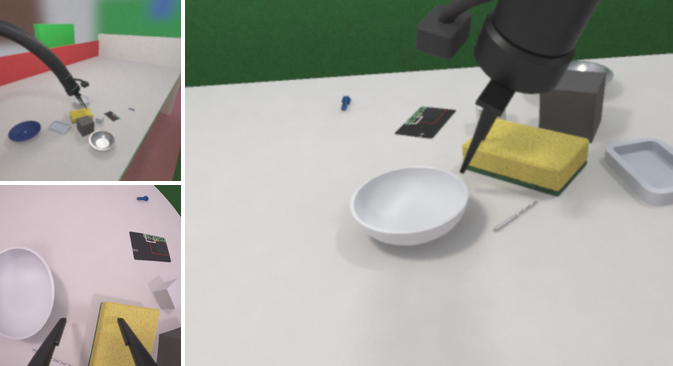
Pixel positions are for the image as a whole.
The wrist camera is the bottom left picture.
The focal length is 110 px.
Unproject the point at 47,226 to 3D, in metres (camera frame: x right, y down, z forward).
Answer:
(-0.070, -0.079, 0.166)

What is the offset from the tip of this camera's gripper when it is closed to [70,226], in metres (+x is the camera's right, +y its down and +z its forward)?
(-0.034, -0.123, 0.058)

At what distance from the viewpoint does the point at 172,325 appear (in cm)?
15.1

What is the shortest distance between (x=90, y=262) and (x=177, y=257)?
0.183m

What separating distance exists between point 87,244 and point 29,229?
102mm

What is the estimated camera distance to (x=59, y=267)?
0.500ft

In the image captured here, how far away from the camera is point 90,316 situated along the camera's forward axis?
14.2cm

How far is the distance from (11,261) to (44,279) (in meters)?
0.057

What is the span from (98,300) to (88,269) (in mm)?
44

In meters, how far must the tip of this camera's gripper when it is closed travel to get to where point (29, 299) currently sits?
0.085

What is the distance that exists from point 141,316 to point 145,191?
0.315 meters

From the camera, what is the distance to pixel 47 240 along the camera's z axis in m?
0.160

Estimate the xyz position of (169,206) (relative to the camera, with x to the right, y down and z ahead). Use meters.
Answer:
(0.230, -0.205, 0.235)

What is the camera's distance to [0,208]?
16.6 cm

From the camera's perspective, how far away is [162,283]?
0.167m

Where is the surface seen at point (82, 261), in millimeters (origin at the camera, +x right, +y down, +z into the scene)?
(-11, -20, 159)

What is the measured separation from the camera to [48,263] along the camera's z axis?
152mm

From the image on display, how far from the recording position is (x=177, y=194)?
314 mm

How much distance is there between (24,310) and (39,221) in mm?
142

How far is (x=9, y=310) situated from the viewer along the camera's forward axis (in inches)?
4.94

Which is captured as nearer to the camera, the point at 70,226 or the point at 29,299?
the point at 29,299

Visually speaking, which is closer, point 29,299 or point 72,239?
point 29,299
